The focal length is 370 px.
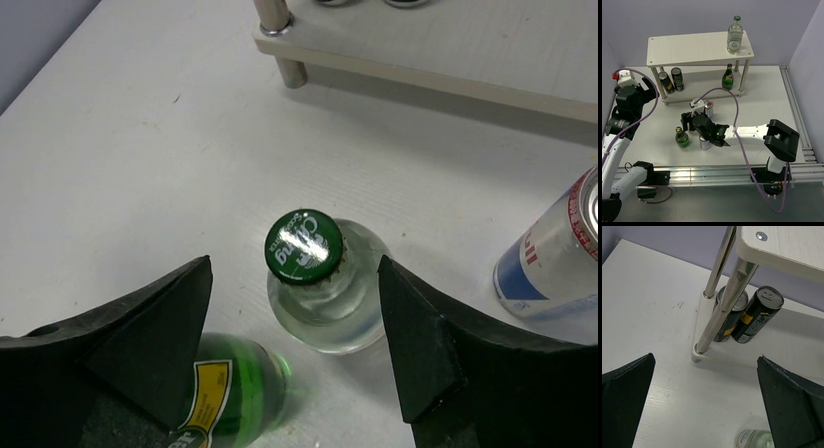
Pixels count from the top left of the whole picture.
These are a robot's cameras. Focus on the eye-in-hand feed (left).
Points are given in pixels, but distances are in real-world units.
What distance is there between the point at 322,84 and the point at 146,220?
21.1cm

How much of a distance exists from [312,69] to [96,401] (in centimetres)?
34.8

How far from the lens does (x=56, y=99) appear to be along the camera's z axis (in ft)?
1.430

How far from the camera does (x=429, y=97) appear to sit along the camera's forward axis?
1.052 feet

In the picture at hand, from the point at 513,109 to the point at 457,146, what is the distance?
56 millimetres

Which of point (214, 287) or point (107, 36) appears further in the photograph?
point (107, 36)

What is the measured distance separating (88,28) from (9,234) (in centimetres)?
28.6

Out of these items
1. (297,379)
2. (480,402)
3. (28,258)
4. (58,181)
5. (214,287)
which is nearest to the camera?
(480,402)

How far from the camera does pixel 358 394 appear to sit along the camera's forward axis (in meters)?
0.251

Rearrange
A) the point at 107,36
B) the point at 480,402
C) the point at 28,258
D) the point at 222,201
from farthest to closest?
the point at 107,36, the point at 28,258, the point at 222,201, the point at 480,402

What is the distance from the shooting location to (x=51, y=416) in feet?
0.201

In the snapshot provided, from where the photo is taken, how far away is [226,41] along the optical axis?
0.404 metres

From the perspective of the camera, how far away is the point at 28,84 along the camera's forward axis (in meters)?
0.465

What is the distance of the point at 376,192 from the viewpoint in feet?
0.986

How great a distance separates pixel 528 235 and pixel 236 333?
0.691 ft

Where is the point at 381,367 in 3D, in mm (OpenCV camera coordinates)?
(52, 101, 253)

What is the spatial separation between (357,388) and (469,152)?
0.201 m

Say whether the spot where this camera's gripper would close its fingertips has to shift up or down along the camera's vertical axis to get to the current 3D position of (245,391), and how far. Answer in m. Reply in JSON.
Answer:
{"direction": "down", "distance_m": 0.068}

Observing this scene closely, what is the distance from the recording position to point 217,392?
16.6cm

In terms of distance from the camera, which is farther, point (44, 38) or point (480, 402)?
point (44, 38)

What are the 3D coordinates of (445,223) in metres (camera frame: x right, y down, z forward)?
(0.105, 0.001, 0.279)

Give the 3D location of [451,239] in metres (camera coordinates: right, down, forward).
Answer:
(0.108, 0.013, 0.274)

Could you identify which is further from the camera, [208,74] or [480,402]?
[208,74]

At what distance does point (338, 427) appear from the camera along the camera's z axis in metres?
0.246

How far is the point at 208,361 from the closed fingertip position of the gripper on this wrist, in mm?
67

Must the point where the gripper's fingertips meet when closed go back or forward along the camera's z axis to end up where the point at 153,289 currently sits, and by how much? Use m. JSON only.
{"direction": "back", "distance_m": 0.042}

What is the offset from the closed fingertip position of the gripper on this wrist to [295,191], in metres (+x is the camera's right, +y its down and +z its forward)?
(-0.005, -0.045, 0.169)
